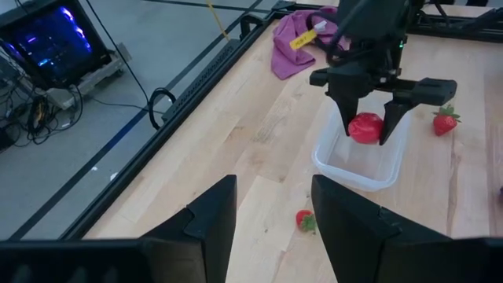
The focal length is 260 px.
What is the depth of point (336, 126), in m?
0.452
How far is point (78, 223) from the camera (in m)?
0.405
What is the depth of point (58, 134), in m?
1.918
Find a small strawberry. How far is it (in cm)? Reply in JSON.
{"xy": [446, 120], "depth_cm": 42.4}
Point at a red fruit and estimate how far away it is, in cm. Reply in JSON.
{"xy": [365, 126], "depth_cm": 35.4}
